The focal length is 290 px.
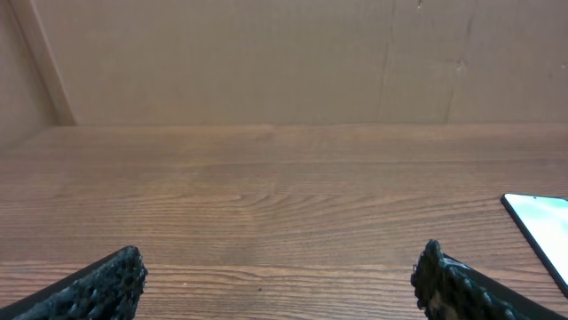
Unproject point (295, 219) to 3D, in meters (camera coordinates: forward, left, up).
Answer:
(0.362, -0.013, -0.074)

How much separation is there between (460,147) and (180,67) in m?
0.554

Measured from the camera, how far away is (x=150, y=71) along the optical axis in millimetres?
589

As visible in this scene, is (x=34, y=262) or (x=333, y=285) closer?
(x=333, y=285)

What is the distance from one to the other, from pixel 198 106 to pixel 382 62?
0.389 meters

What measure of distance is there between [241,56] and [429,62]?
0.367m

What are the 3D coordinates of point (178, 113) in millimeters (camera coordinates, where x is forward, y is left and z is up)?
(630, 232, 103)

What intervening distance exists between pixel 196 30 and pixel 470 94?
561 mm

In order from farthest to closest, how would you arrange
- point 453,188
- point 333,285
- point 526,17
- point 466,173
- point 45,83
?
point 45,83 > point 526,17 > point 466,173 > point 453,188 > point 333,285

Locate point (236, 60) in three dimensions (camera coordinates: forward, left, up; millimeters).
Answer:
(572, 96, 197)

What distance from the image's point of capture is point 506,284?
0.273 metres

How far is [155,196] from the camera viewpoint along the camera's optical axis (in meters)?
0.409

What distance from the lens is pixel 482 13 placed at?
0.514 m

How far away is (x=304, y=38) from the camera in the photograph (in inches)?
21.52

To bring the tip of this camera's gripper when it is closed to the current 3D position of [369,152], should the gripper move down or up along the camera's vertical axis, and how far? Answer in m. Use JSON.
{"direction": "up", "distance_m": 0.048}

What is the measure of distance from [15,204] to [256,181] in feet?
1.120

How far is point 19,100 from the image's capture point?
23.19 inches

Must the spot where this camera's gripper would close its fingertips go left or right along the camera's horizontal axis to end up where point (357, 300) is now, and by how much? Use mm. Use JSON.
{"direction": "right", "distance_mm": 68}

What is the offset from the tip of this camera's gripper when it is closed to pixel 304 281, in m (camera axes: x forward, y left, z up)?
(0.188, -0.021, -0.085)

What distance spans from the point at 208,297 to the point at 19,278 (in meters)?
0.202

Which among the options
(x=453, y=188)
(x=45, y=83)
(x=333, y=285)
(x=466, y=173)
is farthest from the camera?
(x=45, y=83)

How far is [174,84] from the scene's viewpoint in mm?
600

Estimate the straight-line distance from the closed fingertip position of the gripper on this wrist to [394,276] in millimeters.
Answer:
234

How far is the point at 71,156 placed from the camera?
20.61 inches

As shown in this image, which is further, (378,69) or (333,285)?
(378,69)

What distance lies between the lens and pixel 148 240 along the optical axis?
335 millimetres

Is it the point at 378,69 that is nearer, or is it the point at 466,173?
the point at 466,173
